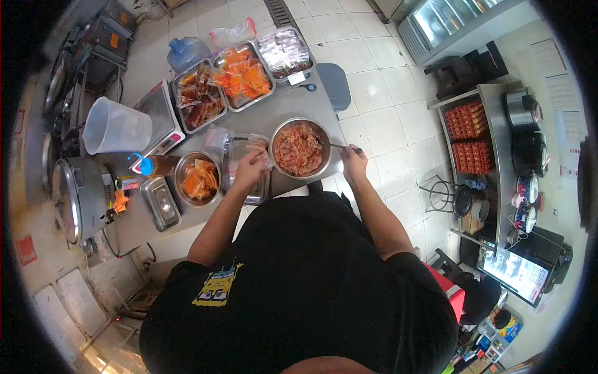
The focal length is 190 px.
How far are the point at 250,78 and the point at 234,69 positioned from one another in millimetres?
100

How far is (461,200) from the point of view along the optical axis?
1157 mm

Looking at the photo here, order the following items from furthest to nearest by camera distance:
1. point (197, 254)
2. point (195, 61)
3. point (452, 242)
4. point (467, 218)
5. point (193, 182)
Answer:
point (452, 242) → point (467, 218) → point (195, 61) → point (193, 182) → point (197, 254)

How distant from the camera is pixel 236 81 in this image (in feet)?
2.146

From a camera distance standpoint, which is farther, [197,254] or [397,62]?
[397,62]

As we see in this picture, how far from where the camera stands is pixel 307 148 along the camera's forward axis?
2.207ft

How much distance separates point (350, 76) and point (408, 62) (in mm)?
728

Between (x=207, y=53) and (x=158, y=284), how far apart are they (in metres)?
1.931

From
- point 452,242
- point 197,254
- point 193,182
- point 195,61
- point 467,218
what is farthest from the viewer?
point 452,242

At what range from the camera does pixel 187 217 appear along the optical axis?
0.708 meters

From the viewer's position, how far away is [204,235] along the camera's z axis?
0.432m

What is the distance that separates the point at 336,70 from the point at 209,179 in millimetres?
1014

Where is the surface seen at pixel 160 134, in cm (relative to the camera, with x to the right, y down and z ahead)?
(-57.4, -20.4, 60.6)

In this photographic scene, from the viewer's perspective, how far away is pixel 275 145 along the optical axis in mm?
666

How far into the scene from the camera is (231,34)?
3.244 feet

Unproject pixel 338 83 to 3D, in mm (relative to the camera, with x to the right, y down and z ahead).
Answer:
(233, -628, 1064)

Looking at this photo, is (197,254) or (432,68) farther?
(432,68)

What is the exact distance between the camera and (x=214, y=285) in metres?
0.225

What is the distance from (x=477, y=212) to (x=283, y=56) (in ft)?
6.835

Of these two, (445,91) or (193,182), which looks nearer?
(193,182)

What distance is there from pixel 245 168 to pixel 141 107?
0.633 m

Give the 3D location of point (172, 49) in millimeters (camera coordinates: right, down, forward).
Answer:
(-695, -729, 659)

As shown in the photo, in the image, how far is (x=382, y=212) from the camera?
481 millimetres
